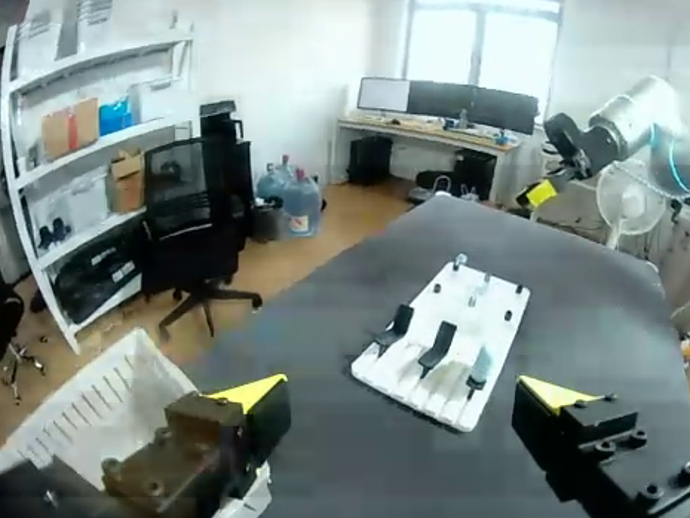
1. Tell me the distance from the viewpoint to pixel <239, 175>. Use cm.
The depth is 202.0 cm.
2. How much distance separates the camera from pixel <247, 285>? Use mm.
Roughly 1782 mm.
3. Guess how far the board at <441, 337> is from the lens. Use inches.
Estimated at 13.9 in.
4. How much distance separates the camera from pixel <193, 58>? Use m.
Its depth is about 1.329 m.
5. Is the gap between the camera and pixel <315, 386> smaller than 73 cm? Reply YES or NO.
YES.
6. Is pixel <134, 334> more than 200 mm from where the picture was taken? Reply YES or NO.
YES.
